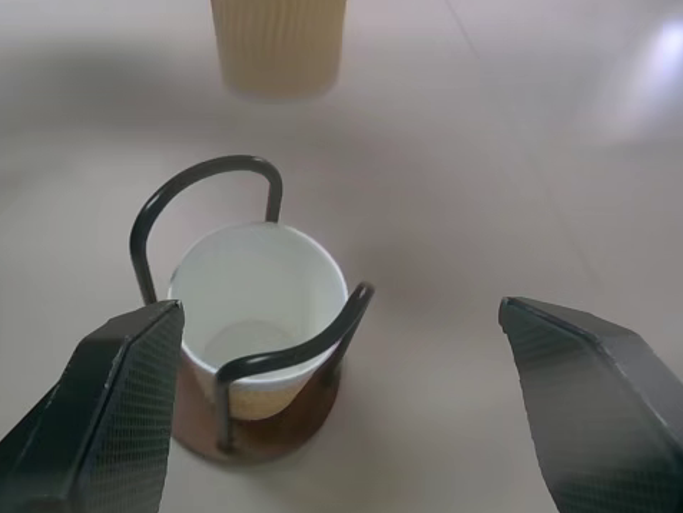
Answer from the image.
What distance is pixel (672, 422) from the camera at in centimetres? 6.7 cm
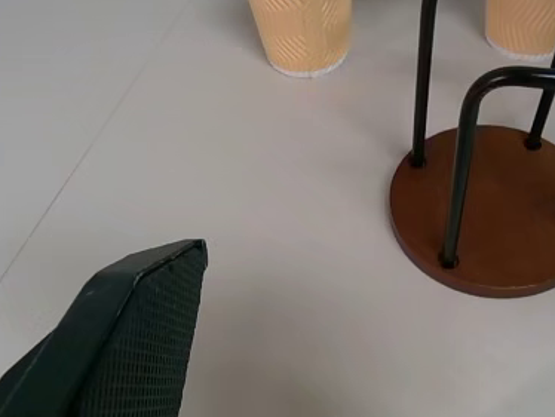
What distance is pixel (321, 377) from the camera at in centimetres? 25.4 cm
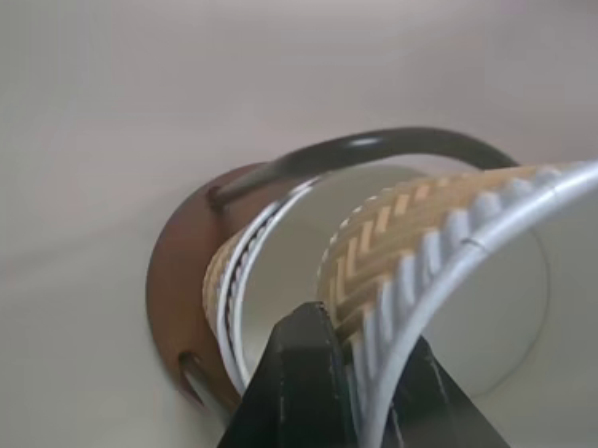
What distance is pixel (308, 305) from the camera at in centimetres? 8.6 cm
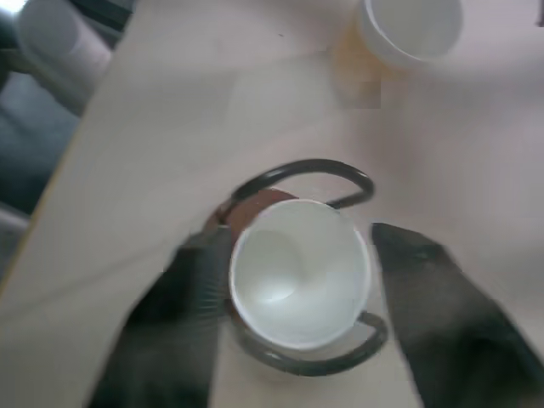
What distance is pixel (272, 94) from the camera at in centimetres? 27.7 cm
